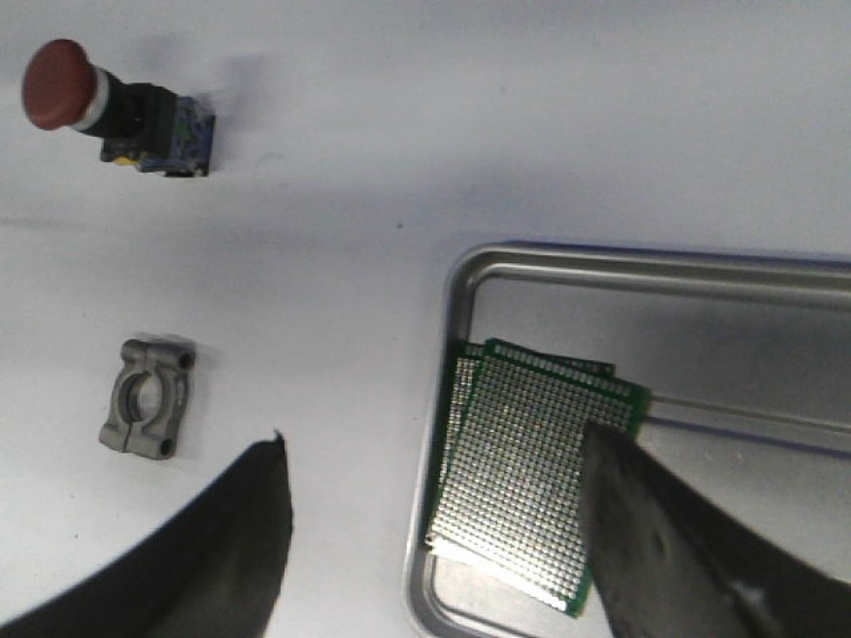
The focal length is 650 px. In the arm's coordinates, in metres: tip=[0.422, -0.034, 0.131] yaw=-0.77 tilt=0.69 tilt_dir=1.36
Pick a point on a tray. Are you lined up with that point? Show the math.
Tray: at (737, 342)
Where the gripper would land, going straight down: (581, 460)
Error right in the image: about 0.052 m
Error up in the image: about 0.037 m
Image right, in the arm's axes = (cos(yaw), sin(yaw)) = (cos(-0.77), sin(-0.77)) = (0.718, -0.696)
Image up, in the arm's axes = (-sin(yaw), cos(yaw)) = (0.696, 0.718)
Move = error right * image right + error up * image up = 0.052 * (0.718, -0.696) + 0.037 * (0.696, 0.718) = (0.063, -0.010) m
New position = tip + move = (0.422, -0.034) + (0.063, -0.010) = (0.485, -0.044) m
Length of the move = sqrt(0.063^2 + (-0.010)^2) = 0.064 m
Lined up (within 0.02 m)? 0.064 >= 0.02, so no
